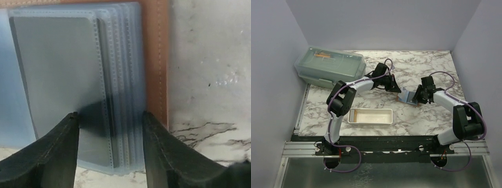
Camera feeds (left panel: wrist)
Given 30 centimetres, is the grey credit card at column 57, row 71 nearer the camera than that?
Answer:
Yes.
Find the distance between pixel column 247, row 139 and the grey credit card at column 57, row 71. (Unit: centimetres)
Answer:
My estimate is 11.2 centimetres.
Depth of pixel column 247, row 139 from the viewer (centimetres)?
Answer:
I'd say 15.3 centimetres.
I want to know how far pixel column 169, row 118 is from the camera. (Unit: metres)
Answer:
Depth: 0.160 metres.
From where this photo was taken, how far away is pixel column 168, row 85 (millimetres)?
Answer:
It's about 151 millimetres away.
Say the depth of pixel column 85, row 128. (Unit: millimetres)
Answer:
Maybe 153 millimetres.
